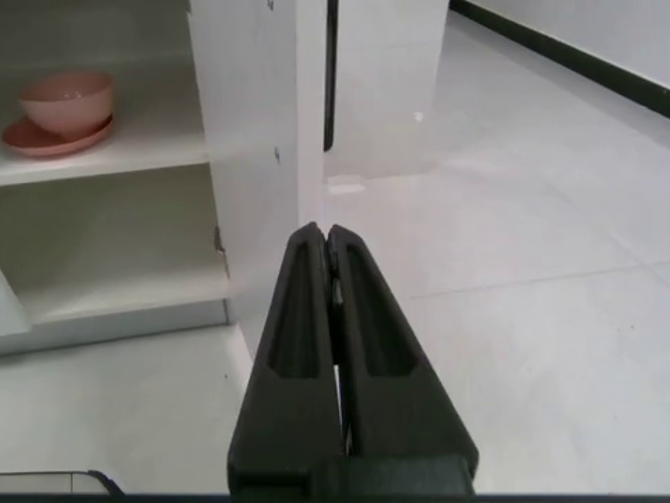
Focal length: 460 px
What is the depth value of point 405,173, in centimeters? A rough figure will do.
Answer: 137 centimeters
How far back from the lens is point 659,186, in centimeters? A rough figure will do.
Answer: 136 centimeters
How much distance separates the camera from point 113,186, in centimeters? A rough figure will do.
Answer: 101 centimeters
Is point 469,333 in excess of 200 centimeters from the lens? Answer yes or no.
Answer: No
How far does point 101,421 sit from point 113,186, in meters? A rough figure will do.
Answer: 0.53 meters
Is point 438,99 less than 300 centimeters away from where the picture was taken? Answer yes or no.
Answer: Yes
